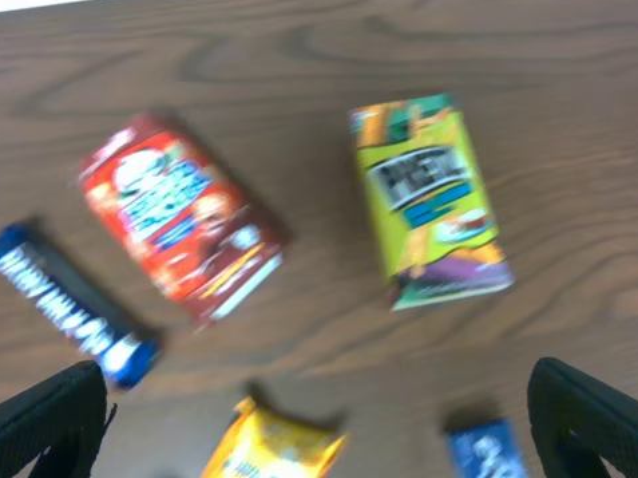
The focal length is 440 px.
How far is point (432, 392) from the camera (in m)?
0.29
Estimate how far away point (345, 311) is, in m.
0.30
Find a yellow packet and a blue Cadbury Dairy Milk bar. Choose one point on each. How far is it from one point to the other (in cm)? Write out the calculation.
Yellow packet: pixel (270, 446), depth ≈ 25.4 cm
Blue Cadbury Dairy Milk bar: pixel (83, 315), depth ≈ 27.7 cm
Offset in the image plane ≈ 14.2 cm
Depth offset = 27.7 - 25.4 = 2.3 cm
Total distance = √(offset in the image plane² + depth offset²) = √(14.2² + 2.3²) = 14.4 cm
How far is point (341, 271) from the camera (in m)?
0.31
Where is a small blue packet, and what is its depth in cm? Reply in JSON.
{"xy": [482, 445], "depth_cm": 25.8}
